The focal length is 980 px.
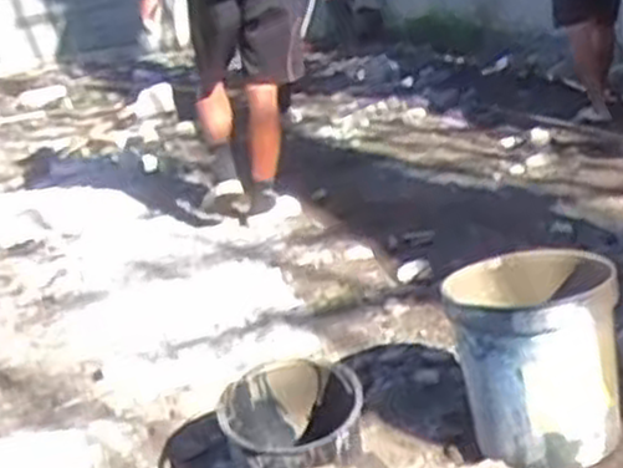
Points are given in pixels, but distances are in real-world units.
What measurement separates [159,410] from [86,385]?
1.137ft

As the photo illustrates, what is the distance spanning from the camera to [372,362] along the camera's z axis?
7.936 feet

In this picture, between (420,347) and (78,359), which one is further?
(78,359)

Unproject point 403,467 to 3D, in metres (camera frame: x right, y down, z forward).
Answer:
(0.179, 0.451, 1.921)

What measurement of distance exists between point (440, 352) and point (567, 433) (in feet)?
2.07

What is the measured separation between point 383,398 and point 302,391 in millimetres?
351

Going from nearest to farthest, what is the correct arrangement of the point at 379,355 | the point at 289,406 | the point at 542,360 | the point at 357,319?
1. the point at 542,360
2. the point at 289,406
3. the point at 379,355
4. the point at 357,319

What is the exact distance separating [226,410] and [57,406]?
0.81m

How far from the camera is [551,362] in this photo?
1.76 m

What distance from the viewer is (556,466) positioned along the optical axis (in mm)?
1816

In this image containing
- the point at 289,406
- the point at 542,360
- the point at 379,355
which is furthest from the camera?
the point at 379,355

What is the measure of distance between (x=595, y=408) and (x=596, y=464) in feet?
0.36

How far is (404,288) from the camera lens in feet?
9.43

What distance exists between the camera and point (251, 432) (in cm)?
192.3

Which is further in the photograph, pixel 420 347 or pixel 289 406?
pixel 420 347

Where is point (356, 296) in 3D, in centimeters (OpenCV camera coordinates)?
(13.2, 18.4, 288.1)

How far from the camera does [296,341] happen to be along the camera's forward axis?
2.65m

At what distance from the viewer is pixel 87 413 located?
2395 mm

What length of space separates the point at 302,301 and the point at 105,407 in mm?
723

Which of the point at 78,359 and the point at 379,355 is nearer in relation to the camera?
the point at 379,355

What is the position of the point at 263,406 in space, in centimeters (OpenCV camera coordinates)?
(-9.2, 33.1, 191.9)

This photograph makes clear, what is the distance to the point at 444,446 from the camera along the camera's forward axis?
1991 mm

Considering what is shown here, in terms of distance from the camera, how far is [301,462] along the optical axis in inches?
64.73
